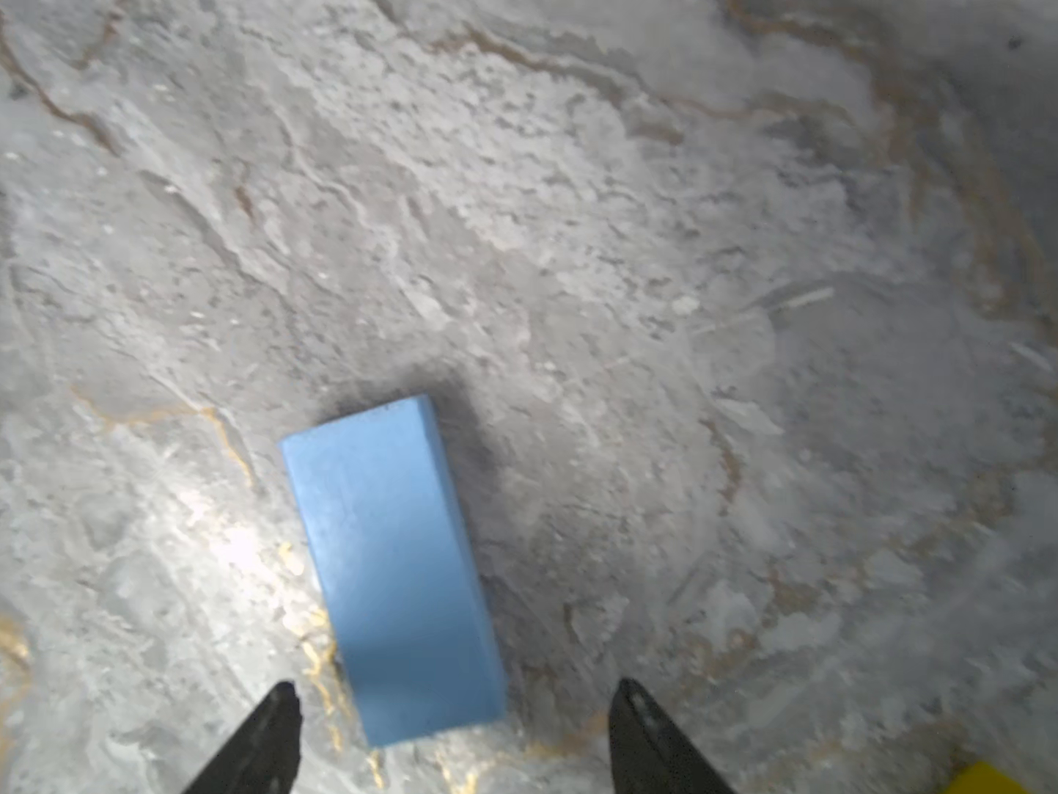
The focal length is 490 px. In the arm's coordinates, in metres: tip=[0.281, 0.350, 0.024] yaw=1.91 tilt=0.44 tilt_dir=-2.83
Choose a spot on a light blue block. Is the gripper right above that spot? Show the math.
Light blue block: pixel (395, 564)
Going straight down, the gripper lands at: (462, 711)
Offset right in the image ≈ -0.013 m
Offset up in the image ≈ 0.027 m
Image right, in the arm's axes = (cos(yaw), sin(yaw)) = (cos(1.91), sin(1.91)) = (-0.333, 0.943)
Image up, in the arm's axes = (-sin(yaw), cos(yaw)) = (-0.943, -0.333)
Move = offset right × image right + offset up × image up = -0.013 × (-0.333, 0.943) + 0.027 × (-0.943, -0.333) = (-0.021, -0.021) m
New position = tip + move = (0.281, 0.350) + (-0.021, -0.021) = (0.260, 0.329) m
Length of the move = √((-0.021)² + (-0.021)²) = 0.030 m
Lined up (within 0.02 m)? 0.030 ≥ 0.02, so no
